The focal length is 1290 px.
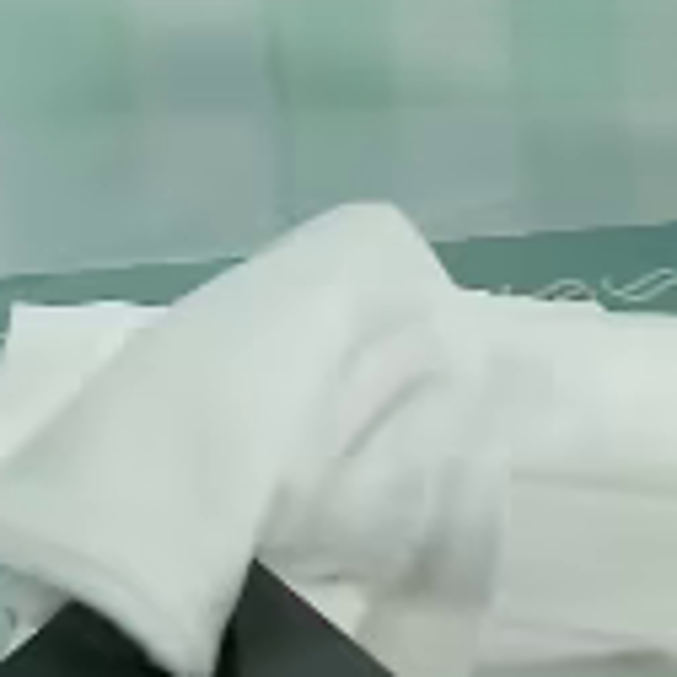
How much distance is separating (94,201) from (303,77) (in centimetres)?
7.0

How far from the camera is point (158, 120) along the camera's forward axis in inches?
13.66

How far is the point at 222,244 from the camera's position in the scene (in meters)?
0.354

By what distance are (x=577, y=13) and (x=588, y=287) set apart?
0.082 metres

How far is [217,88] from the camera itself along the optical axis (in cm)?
35.4

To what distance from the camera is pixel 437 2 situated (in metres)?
0.383

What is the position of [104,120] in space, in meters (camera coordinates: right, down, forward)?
(-0.062, -0.058, 0.341)

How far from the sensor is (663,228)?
414 millimetres

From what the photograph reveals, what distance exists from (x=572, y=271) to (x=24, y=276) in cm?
16.7

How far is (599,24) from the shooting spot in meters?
0.404

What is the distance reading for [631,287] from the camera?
40.9 centimetres

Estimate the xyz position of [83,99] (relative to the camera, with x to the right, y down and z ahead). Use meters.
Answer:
(-0.067, -0.063, 0.339)

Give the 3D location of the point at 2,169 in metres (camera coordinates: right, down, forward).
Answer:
(-0.087, -0.044, 0.329)

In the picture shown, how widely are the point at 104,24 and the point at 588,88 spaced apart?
5.90 inches

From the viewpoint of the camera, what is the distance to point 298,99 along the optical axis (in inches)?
14.32

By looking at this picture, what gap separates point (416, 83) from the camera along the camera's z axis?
0.379 m

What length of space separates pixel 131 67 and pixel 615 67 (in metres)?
0.152

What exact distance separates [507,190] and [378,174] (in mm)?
42
